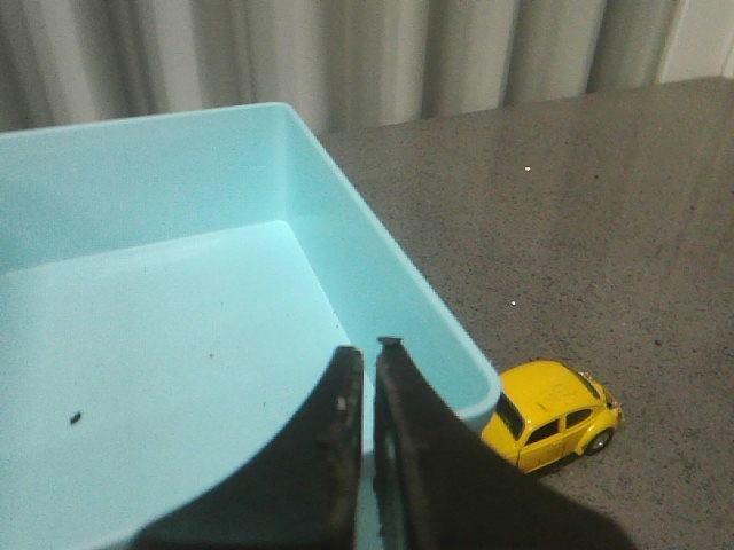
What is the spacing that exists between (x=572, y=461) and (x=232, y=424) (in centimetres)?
18.0

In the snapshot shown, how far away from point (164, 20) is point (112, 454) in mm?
412

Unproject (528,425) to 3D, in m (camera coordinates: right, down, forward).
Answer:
(0.076, 0.082, 0.269)

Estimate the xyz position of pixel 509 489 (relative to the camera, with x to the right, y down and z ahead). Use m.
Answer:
(0.016, 0.026, 0.063)

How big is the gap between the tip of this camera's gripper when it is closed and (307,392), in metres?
0.214

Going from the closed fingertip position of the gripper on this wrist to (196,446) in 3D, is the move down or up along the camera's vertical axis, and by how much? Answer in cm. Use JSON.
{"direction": "down", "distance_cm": 6.7}

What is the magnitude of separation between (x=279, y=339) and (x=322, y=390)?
0.891 feet

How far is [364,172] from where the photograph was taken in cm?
56.4

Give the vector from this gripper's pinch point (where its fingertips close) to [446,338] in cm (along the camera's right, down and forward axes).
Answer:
(3.2, 0.2, 11.0)

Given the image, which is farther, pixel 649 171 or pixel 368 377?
pixel 649 171

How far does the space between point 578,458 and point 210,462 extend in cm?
18.9

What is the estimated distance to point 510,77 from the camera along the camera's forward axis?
71.0cm

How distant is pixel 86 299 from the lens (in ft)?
1.255

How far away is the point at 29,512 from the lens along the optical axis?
0.859 ft

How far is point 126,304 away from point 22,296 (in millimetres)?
71

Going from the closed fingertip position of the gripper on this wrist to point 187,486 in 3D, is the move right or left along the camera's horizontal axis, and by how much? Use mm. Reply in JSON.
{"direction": "left", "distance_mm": 86}

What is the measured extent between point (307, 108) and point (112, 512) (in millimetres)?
473

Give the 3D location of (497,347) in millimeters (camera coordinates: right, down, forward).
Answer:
(83, 61, 364)

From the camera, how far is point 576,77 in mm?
740

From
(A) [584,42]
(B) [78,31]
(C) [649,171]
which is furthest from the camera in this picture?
(A) [584,42]

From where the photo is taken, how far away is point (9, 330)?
1.170 feet

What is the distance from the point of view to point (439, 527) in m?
0.053

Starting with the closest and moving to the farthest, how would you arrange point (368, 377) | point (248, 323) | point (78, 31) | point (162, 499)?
point (368, 377) → point (162, 499) → point (248, 323) → point (78, 31)

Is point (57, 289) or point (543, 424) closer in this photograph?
point (543, 424)

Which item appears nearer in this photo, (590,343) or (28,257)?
(590,343)

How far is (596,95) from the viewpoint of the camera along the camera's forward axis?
2.567 feet

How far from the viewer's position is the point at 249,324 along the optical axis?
0.367 m
